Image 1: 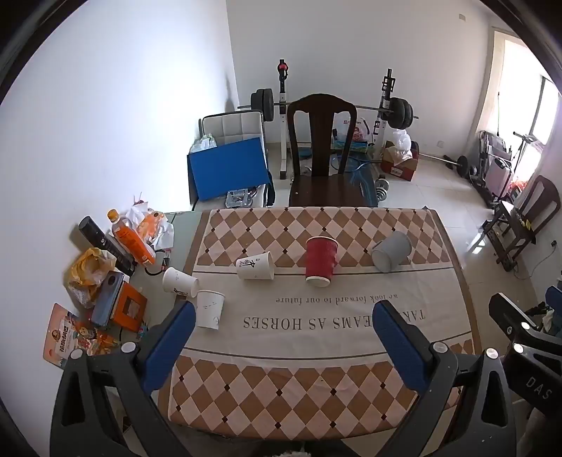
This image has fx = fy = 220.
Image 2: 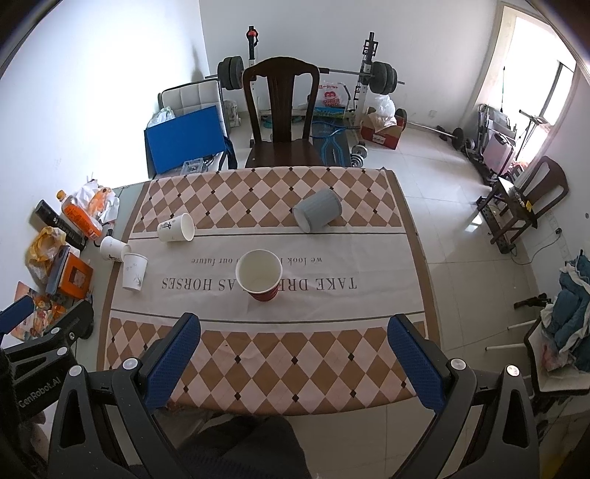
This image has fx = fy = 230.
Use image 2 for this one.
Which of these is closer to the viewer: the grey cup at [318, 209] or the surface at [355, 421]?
the grey cup at [318, 209]

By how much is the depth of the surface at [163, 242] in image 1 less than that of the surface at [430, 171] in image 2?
45.0 in

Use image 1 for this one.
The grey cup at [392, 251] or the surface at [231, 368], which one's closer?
the surface at [231, 368]

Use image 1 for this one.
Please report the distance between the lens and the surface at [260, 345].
18.6 in

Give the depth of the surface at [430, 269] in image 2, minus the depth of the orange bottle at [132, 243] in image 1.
31.8 in

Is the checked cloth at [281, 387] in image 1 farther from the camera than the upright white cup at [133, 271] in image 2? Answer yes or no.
no

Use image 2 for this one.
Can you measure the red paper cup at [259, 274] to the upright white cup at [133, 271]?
13.5 in

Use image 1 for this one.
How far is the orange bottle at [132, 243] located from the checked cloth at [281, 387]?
22.0 in

